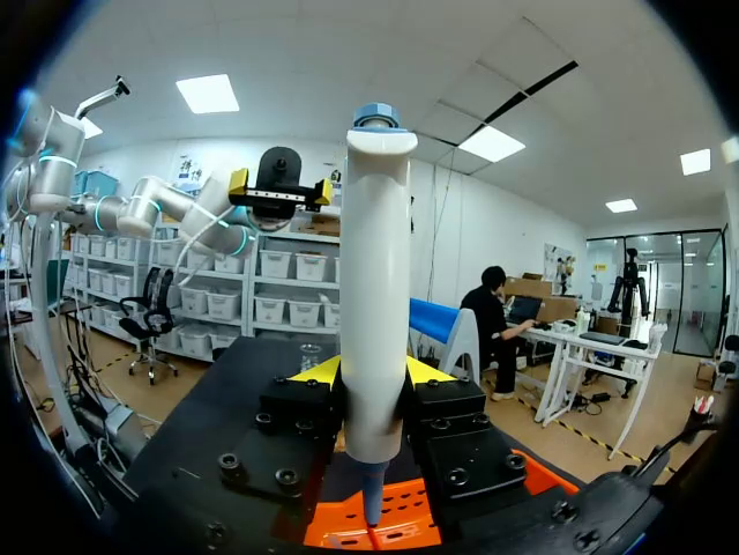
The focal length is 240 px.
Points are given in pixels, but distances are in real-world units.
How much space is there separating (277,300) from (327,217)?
0.951 metres

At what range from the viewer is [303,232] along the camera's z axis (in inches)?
84.13

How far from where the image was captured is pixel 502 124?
1.847 metres

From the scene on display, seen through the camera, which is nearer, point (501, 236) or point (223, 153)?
point (223, 153)

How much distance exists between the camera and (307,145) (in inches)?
102.63

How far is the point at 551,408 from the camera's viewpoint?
4.062ft

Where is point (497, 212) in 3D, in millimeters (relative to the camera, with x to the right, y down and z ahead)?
(1890, -888, 3348)

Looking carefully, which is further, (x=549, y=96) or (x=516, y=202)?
(x=516, y=202)

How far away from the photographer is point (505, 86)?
4.278 feet

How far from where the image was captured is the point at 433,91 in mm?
1614

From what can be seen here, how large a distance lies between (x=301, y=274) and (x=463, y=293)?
7.028ft

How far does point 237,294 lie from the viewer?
201.9cm

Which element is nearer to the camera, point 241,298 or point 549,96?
point 549,96

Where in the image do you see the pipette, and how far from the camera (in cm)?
[377, 290], 7.7 cm

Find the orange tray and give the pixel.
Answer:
(404, 518)

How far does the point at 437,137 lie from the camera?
2364mm

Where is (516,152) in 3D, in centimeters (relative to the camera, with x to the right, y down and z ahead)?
(168.2, -139.0, 227.8)

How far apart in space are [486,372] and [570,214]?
3841 mm

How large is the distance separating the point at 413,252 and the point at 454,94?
1.865m
